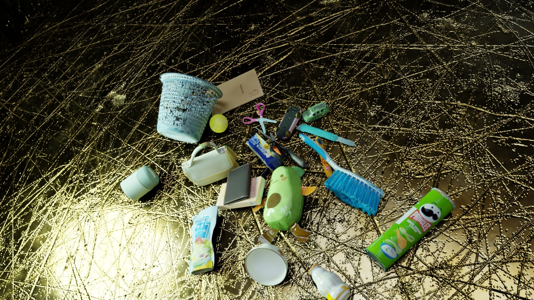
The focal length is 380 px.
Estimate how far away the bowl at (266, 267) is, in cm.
102.0
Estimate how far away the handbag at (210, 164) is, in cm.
119.9
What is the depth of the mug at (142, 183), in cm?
132.8
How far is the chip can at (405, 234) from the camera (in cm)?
94.7
